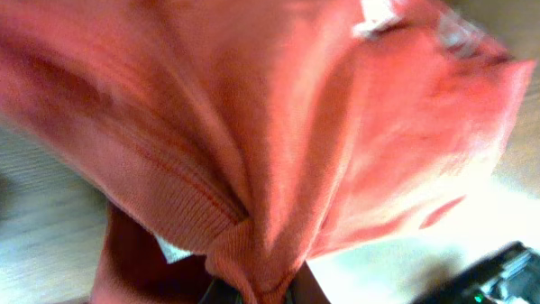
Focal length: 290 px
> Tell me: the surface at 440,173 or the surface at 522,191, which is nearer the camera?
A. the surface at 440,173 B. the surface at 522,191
A. the surface at 440,173
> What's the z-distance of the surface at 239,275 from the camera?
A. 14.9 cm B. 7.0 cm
B. 7.0 cm
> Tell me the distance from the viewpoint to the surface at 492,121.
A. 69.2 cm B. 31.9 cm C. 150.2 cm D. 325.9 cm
B. 31.9 cm
